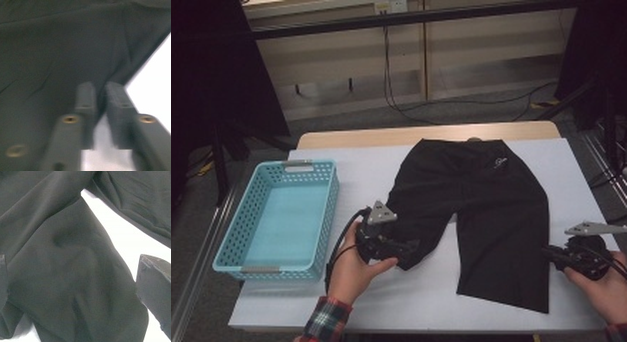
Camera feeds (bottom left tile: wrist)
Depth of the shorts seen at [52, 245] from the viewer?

About 0.160 m

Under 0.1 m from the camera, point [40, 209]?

No

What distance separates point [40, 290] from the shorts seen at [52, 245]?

About 0.047 m

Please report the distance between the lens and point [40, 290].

About 0.127 m

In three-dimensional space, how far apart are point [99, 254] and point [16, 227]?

About 0.079 m

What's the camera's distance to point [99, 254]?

About 0.170 m

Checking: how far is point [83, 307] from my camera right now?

About 0.132 m

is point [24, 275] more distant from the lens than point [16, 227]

No

